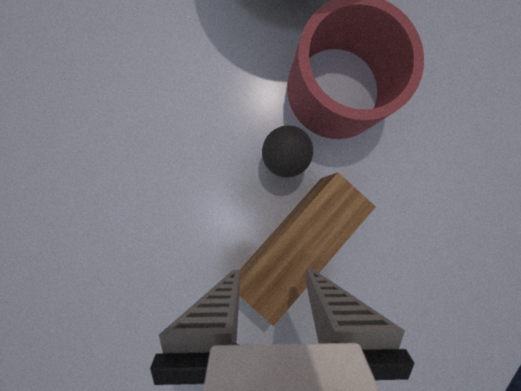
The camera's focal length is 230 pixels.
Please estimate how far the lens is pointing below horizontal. 86 degrees
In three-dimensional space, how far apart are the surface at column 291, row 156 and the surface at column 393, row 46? 121 mm
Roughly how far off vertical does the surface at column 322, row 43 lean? 0 degrees
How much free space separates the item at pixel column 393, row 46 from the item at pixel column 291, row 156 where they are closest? 13 mm
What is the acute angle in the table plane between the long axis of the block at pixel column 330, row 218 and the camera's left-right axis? 48 degrees
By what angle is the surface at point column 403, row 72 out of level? 90 degrees
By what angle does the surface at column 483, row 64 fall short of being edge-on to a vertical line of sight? 90 degrees
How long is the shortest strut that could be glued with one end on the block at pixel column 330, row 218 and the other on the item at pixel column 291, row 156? 17 mm
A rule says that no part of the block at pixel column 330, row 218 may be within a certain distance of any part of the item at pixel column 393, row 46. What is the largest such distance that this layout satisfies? 37 mm
